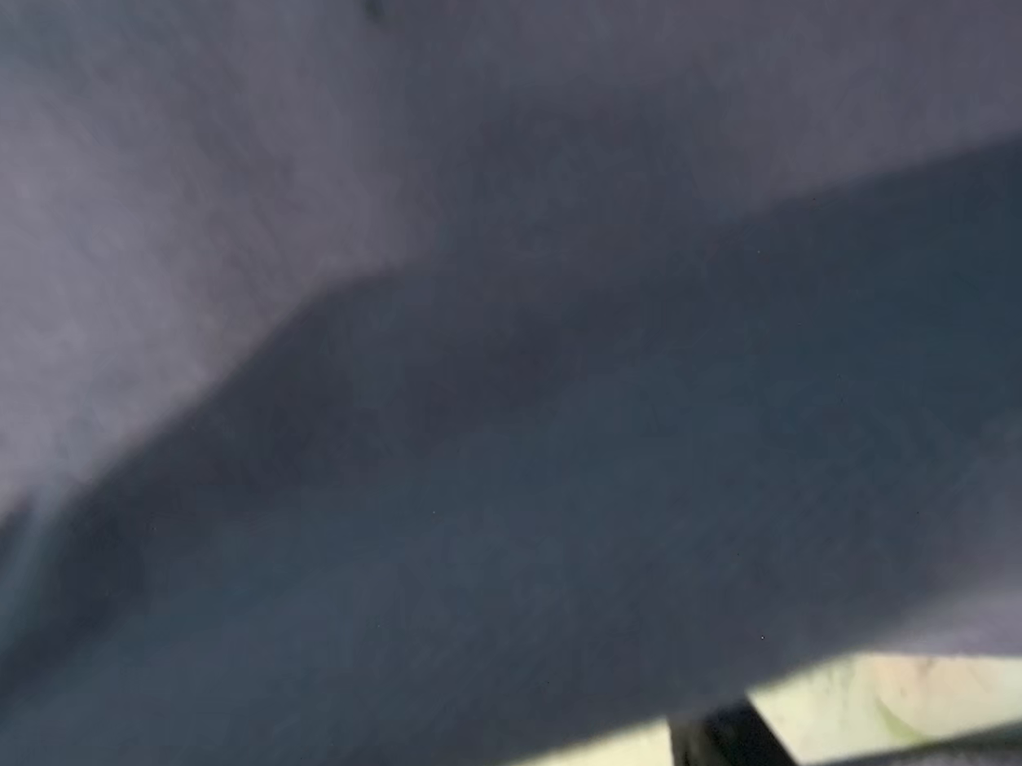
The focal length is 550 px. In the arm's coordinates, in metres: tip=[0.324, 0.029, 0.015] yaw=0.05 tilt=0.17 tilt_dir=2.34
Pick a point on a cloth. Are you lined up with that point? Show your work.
Cloth: at (473, 292)
Going straight down, the gripper lands at: (515, 643)
Gap right in the image ≈ -0.006 m
Gap up in the image ≈ 0.059 m
Image right, in the arm's axes = (cos(yaw), sin(yaw)) = (cos(0.05), sin(0.05)) = (0.999, 0.050)
Image up, in the arm's axes = (-sin(yaw), cos(yaw)) = (-0.050, 0.999)
Move = gap right * image right + gap up * image up = -0.006 * (0.999, 0.050) + 0.059 * (-0.050, 0.999) = (-0.009, 0.059) m
Goal = tip + move = (0.324, 0.029) + (-0.009, 0.059) = (0.315, 0.088) m
Length of the move = sqrt((-0.009)^2 + 0.059^2) = 0.060 m
Lined up (within 0.02 m)? 0.060 >= 0.02, so no
